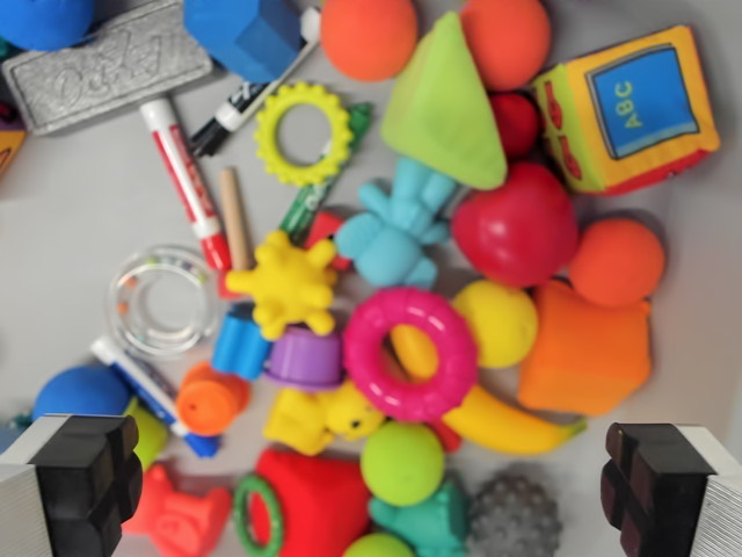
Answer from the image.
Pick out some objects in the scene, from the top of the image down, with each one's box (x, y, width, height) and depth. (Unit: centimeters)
1. gray eraser: [2, 0, 211, 135]; 37.6 cm
2. red ball: [460, 0, 92, 92]; 35.1 cm
3. red ball: [321, 0, 96, 81]; 35.1 cm
4. green pyramid toy: [381, 13, 126, 176]; 32.9 cm
5. yellow ring toy: [254, 82, 98, 105]; 38.9 cm
6. red ball: [489, 93, 52, 66]; 36.8 cm
7. red marker: [140, 99, 92, 173]; 38.9 cm
8. red ball: [452, 162, 127, 126]; 36.0 cm
9. red ball: [569, 218, 96, 90]; 38.3 cm
10. yellow spiky toy: [226, 231, 110, 110]; 37.9 cm
11. clear ring rattle: [107, 246, 112, 113]; 43.6 cm
12. orange cube: [518, 280, 134, 135]; 40.4 cm
13. pink ring toy: [343, 288, 135, 133]; 40.3 cm
14. yellow toy banana: [443, 385, 144, 71]; 42.8 cm
15. gray spiky ball: [467, 472, 95, 85]; 42.6 cm

